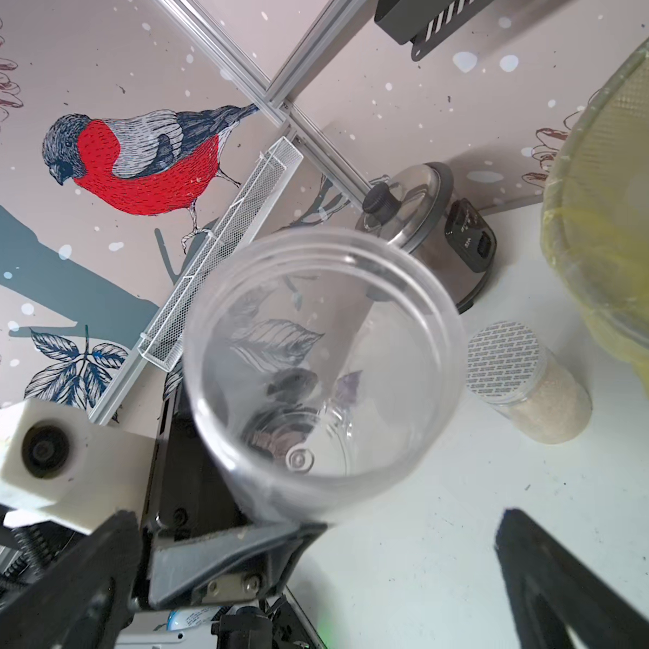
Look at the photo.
left or right from the fingertips to the silver dotted lid at (506, 352)	right
the silver dotted lid at (506, 352) ahead of fingertips along the gripper's pointing direction	26 cm
